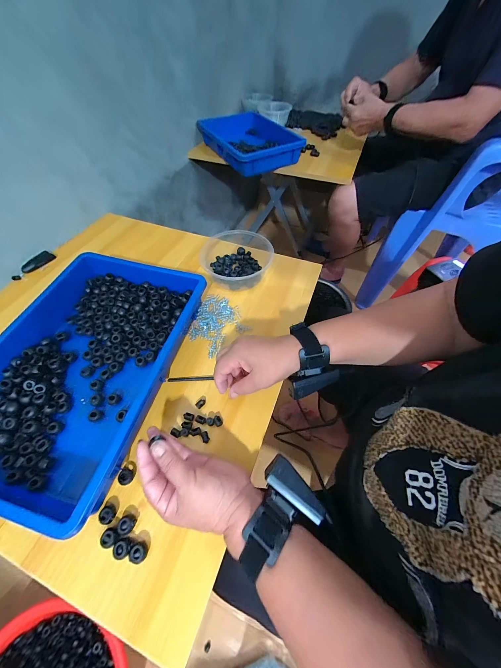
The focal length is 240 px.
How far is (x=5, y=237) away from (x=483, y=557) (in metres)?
0.782

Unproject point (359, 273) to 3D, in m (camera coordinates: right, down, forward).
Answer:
(0.477, -0.264, 1.045)

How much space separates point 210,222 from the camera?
1005 millimetres

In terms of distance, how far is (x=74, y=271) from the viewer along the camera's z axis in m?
0.413

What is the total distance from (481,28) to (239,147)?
543 mm

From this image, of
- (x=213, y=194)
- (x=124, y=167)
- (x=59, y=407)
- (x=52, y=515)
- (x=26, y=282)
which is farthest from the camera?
(x=213, y=194)

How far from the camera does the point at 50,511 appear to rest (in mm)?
245

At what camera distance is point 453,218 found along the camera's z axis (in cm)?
67.9

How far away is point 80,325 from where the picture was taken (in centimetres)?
39.5

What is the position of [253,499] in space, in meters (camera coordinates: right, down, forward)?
(0.003, 0.168, 0.242)

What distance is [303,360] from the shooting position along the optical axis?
275 mm

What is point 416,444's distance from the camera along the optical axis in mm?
213

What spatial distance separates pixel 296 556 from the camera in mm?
204

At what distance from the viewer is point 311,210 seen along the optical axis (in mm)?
1102

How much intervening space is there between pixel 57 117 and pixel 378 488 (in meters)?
0.779

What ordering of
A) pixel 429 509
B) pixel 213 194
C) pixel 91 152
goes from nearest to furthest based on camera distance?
pixel 429 509 < pixel 91 152 < pixel 213 194

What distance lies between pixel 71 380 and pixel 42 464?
11.2cm

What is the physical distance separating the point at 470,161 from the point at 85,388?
3.169 feet

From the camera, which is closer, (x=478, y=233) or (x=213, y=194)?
(x=478, y=233)

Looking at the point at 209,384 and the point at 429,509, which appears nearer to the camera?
the point at 429,509

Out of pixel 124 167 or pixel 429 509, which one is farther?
pixel 124 167

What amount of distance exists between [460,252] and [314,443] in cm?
105.6

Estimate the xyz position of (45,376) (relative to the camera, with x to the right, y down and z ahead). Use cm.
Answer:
(-29.1, 6.1, 33.9)
